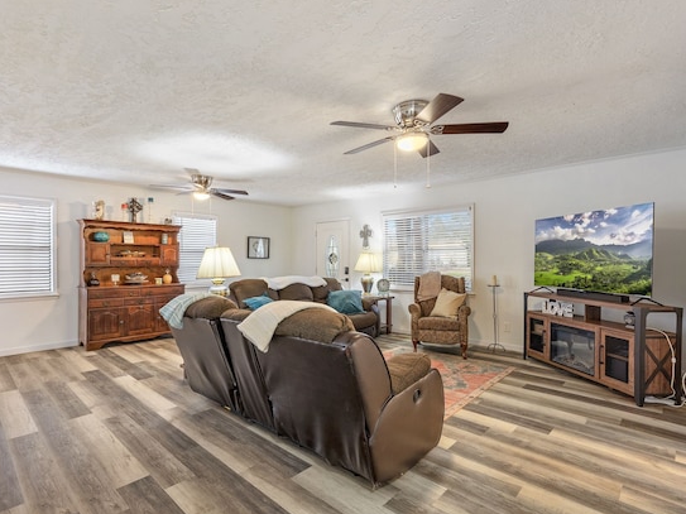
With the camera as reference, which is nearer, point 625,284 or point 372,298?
point 625,284

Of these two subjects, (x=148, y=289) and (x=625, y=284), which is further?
(x=148, y=289)

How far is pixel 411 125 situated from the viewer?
9.09 ft

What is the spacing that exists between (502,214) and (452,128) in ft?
9.87

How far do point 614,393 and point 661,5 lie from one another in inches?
126

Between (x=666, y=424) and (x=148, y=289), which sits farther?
(x=148, y=289)

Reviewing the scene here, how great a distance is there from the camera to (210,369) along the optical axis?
9.63 feet

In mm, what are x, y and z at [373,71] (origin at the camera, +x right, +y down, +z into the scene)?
(184, -1156, 2313)

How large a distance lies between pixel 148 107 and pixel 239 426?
257 cm

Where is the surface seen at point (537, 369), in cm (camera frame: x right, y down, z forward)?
(221, 129, 430)

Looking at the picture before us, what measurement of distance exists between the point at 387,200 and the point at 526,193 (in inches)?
87.7

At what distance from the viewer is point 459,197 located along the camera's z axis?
5.67m

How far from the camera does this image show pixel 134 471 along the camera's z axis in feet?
6.99

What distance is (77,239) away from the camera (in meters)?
5.16

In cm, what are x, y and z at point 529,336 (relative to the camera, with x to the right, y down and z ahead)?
(230, 99, 466)

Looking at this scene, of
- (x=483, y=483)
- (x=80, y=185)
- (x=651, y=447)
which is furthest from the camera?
(x=80, y=185)

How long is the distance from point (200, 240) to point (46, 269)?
7.64 ft

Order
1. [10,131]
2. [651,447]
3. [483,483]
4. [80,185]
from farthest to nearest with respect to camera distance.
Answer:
[80,185]
[10,131]
[651,447]
[483,483]

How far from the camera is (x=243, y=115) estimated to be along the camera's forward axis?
9.75 ft

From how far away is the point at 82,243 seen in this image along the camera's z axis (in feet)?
16.5

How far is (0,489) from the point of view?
193 centimetres

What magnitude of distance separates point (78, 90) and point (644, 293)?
5038 mm

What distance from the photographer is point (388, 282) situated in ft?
20.7
